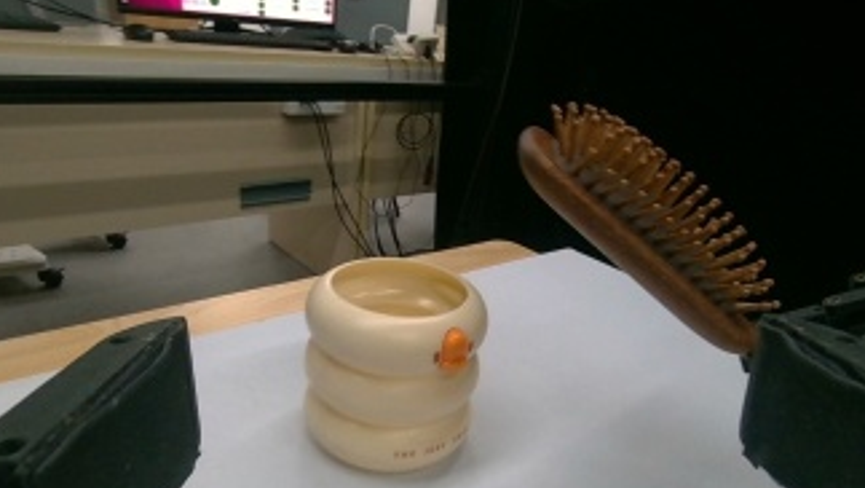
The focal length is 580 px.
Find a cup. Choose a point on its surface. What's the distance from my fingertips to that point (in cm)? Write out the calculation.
Where the fingertips would meet: at (455, 341), depth: about 11.4 cm
Cup: at (395, 366), depth: about 29.5 cm
Ahead = object depth - fingertip depth = 29.5 - 11.4 = 18.1 cm
Right of the fingertips: about -1.5 cm
Down from the fingertips: about 2.5 cm
Straight-line distance = sqrt(ahead^2 + right^2 + down^2) = sqrt(18.1^2 + (-1.5)^2 + 2.5^2) = 18.3 cm
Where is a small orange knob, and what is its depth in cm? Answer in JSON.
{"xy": [453, 349], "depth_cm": 29.6}
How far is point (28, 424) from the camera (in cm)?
6.3
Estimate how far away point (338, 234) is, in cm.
181.8
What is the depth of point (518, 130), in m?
1.512
